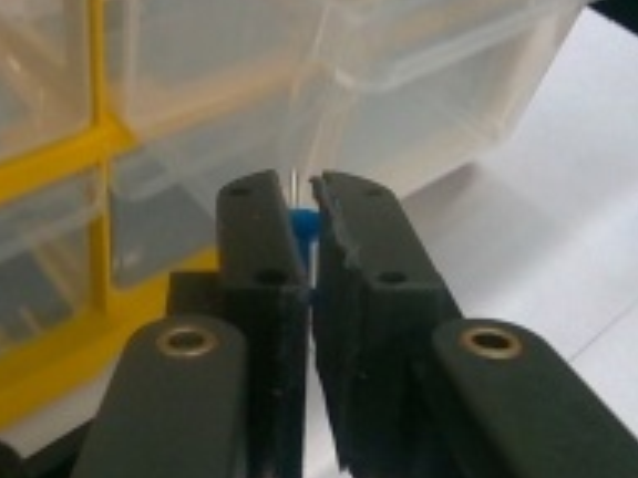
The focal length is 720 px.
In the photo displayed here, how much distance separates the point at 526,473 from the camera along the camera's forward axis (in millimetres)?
61

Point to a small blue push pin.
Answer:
[304,234]

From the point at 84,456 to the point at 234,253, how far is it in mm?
40

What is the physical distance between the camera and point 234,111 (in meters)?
0.175

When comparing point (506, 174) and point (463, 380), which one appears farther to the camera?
point (506, 174)

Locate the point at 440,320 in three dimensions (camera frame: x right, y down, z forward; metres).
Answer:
(0.014, 0.010, 0.088)

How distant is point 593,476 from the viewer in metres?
0.061

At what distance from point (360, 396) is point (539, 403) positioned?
0.025 m

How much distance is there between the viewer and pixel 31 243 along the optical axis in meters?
0.220

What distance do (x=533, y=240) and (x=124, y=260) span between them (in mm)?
237

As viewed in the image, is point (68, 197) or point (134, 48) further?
point (68, 197)

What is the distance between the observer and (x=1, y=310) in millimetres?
248

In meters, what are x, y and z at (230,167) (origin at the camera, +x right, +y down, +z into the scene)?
(-0.023, -0.018, 0.187)

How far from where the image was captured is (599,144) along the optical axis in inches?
19.59

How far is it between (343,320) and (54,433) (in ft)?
0.719

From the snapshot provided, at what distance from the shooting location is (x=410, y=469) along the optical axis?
3.56 inches

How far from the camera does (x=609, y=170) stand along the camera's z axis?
1.574ft

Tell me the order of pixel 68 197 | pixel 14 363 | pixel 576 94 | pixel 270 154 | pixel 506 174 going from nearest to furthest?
1. pixel 270 154
2. pixel 68 197
3. pixel 14 363
4. pixel 506 174
5. pixel 576 94
